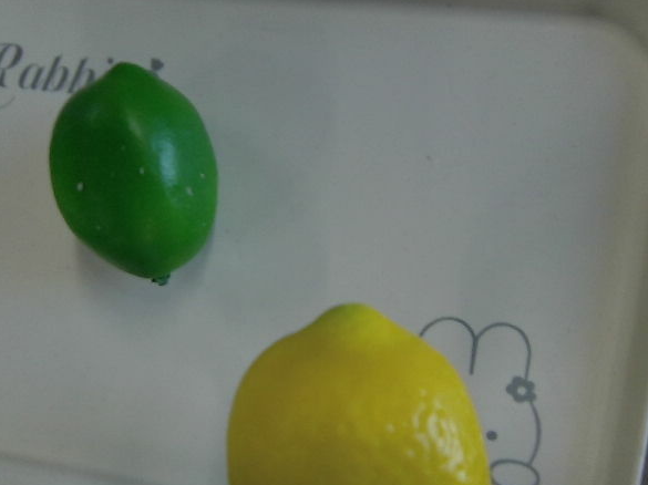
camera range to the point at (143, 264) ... 16.9 centimeters
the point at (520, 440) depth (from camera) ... 19.4 centimeters
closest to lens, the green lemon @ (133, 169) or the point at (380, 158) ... the green lemon @ (133, 169)
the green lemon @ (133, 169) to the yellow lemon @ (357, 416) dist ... 9.8 centimeters
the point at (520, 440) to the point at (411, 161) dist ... 11.3 centimeters
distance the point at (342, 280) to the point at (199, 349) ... 6.5 centimeters
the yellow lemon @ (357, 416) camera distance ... 12.6 centimeters
